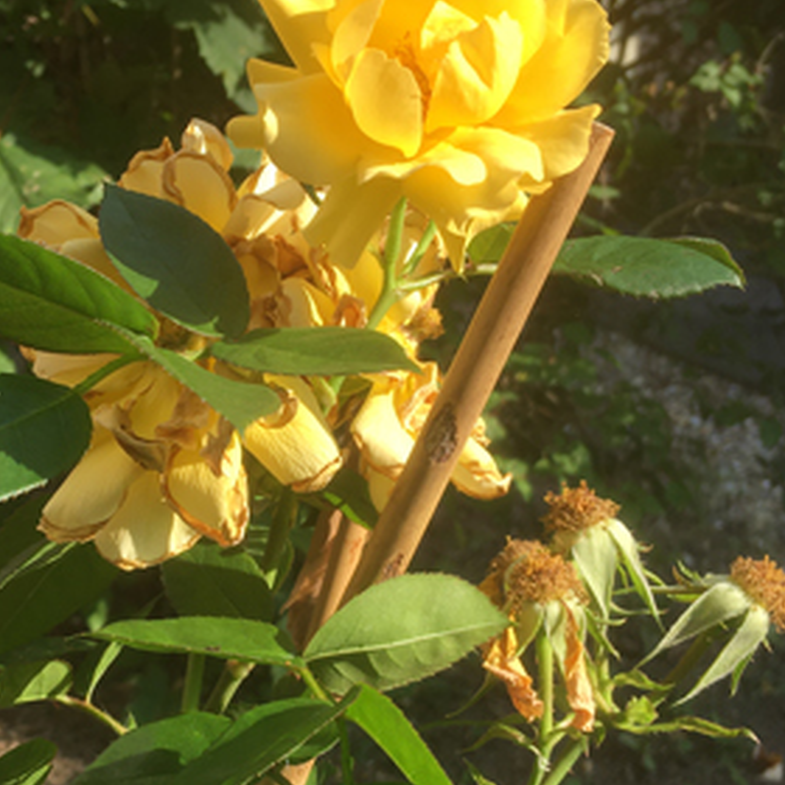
### Tell me which of the rose bloom near 161,419 and the wooden garden stake near 360,573 is more distant from the lens.
The wooden garden stake.

### If you measured the rose bloom near 161,419 with a tape, what would you get along its longest side? Round it. Don't use digits.
Nine centimetres.

